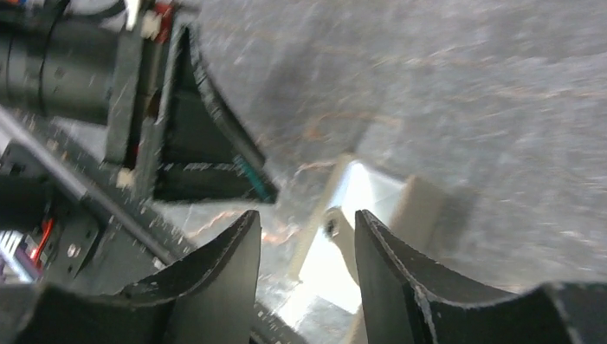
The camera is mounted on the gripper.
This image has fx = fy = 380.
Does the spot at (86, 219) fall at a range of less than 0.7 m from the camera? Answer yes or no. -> Yes.
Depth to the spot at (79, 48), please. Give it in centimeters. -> 18.6 cm.
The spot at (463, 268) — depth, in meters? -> 0.241 m.
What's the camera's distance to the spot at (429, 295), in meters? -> 0.064 m.
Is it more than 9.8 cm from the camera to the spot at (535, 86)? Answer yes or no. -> Yes.
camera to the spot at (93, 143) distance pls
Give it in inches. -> 16.1 in.
